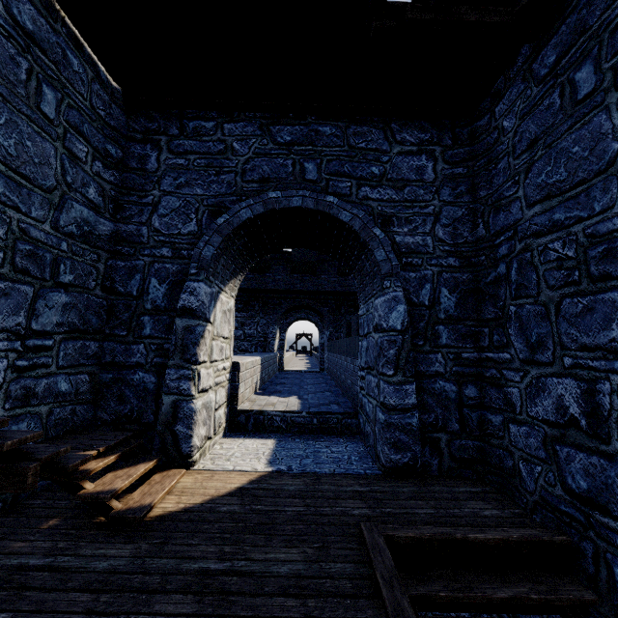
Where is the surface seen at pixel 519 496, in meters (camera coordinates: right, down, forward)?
(2.70, 2.41, 3.96)

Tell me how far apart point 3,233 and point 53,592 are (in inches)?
130

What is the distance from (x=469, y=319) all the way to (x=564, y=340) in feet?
5.09

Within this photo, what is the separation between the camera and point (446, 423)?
475 centimetres

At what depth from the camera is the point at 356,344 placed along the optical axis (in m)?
7.32

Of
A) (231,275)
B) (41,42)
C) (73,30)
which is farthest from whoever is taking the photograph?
(231,275)

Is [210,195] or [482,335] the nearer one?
[482,335]

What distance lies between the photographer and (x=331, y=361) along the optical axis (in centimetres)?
1396

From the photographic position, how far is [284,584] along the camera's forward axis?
2422mm

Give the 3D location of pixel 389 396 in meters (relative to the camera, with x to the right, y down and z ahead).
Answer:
(1.19, 1.29, 4.56)

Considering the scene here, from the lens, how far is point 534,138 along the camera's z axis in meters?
3.91

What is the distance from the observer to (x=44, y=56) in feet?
12.0

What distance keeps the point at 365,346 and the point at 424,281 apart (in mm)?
1772

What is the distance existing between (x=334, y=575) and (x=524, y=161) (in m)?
5.13

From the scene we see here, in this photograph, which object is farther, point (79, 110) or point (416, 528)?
point (79, 110)

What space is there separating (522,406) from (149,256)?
19.1 feet

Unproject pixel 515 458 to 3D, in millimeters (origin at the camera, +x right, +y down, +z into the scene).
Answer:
(2716, 1965, 4070)

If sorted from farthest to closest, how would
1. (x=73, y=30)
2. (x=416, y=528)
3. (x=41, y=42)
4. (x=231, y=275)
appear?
(x=231, y=275) > (x=73, y=30) > (x=41, y=42) > (x=416, y=528)

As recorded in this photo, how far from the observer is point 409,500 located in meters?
3.81

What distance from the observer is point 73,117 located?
13.6ft

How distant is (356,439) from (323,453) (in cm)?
112

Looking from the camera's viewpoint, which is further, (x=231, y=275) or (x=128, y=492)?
(x=231, y=275)

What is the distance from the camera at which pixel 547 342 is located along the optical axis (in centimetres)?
360
